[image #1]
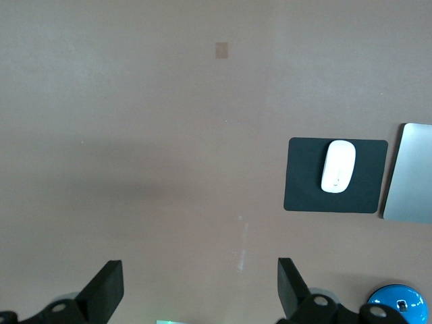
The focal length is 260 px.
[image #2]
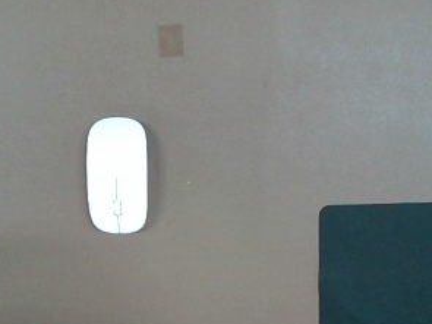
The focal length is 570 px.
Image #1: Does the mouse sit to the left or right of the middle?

right

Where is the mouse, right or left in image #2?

left

